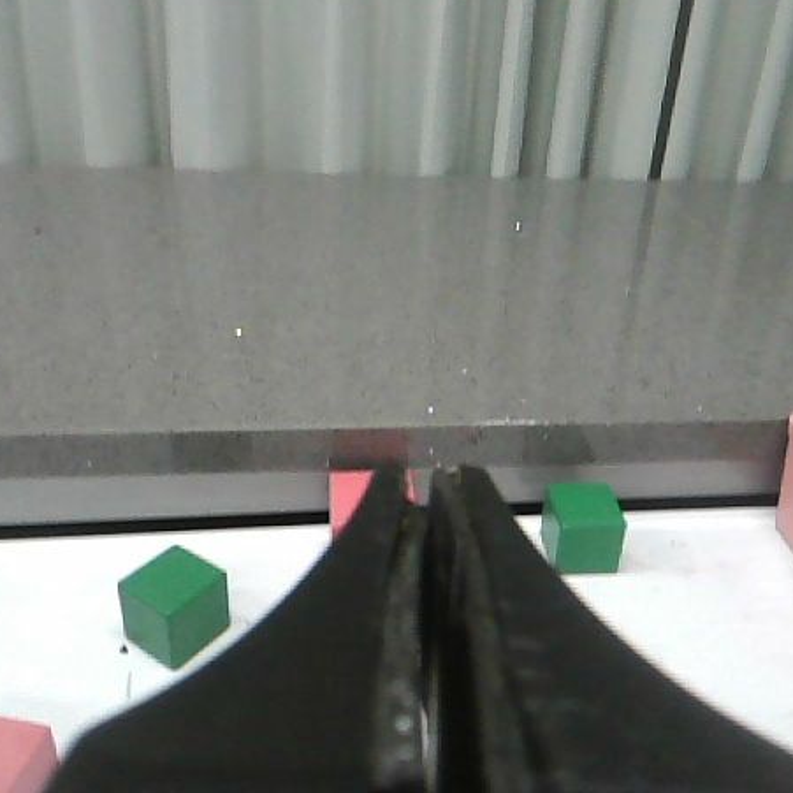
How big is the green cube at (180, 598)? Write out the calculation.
Physical size ≈ 7.0 cm
Endpoints: (131, 639), (219, 568)
Size in the image = sqrt((219 - 131)^2 + (639 - 568)^2) = 113 px
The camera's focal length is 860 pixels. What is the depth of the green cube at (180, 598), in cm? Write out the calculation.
Depth = focal length * physical size / size in the image = 860 * 7.0 / 113 = 53.3 cm
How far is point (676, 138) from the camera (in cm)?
125.5
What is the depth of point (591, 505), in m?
0.638
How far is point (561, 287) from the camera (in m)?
0.883
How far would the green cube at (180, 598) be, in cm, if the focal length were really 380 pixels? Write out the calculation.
Depth = focal length * physical size / size in the image = 380 * 7.0 / 113 = 23.5 cm
